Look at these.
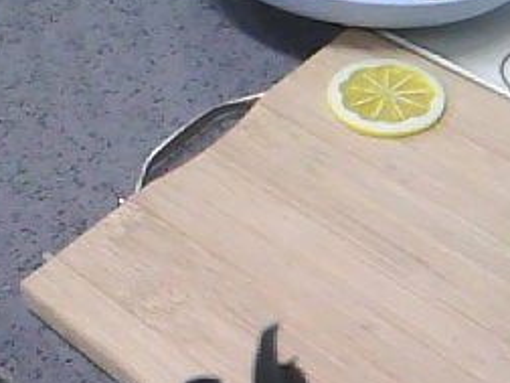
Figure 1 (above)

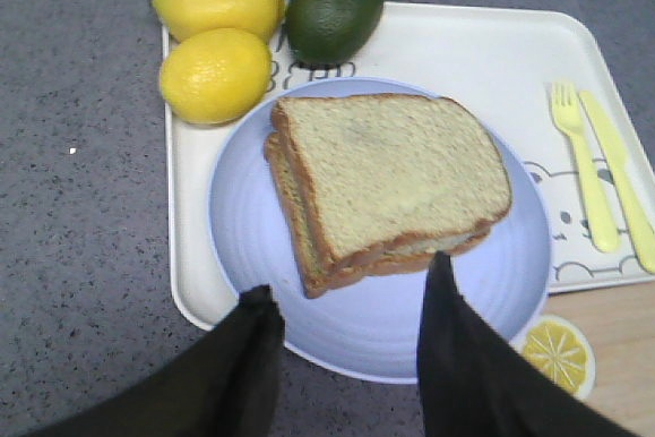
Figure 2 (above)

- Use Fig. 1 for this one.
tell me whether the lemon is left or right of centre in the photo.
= right
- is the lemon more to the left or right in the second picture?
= left
